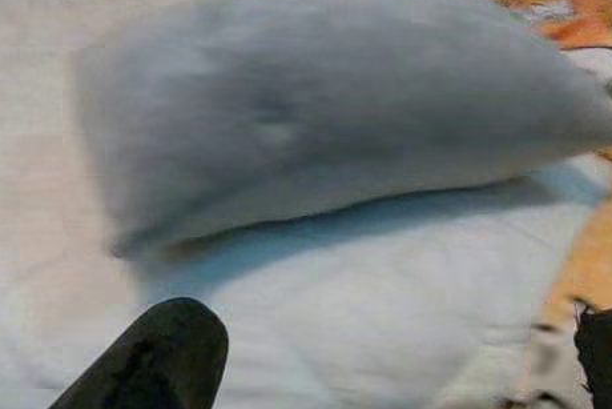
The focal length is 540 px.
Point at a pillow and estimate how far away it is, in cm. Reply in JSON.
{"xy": [297, 101], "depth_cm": 32.6}
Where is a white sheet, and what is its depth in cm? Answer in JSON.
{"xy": [377, 319], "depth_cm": 34.3}
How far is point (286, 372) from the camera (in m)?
0.319
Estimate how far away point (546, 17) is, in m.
0.883
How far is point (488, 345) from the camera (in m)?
0.341
